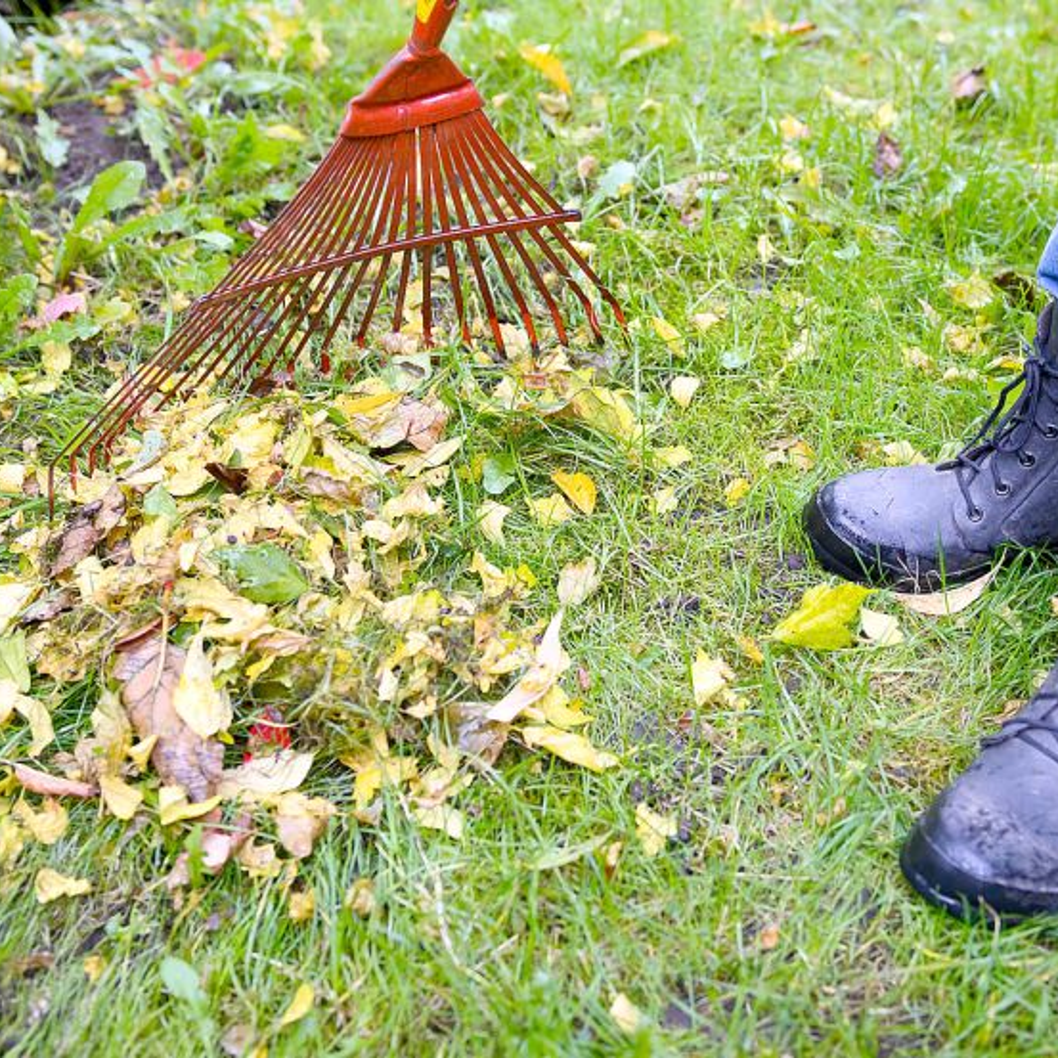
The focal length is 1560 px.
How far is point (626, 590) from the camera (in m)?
1.224
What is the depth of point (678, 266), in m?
1.582
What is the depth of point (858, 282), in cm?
152.5
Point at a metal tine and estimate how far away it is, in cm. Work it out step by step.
Location: (203, 314)
Edge pixels: (115, 437), (345, 154)
Size in pixels = √((345 − 115)² + (437 − 154)²) = 365 px
Real size ≈ 30.9 cm
Depth = focal length × real size / size in pixels = 1560 × 30.9 / 365 = 132.1 cm
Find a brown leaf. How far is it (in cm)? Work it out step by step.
Location: (161, 716)
Edge pixels: (131, 636), (203, 798)
Size in pixels = √((203 − 131)² + (798 − 636)²) = 177 px
Real size ≈ 12.2 cm
Depth = focal length × real size / size in pixels = 1560 × 12.2 / 177 = 107.5 cm
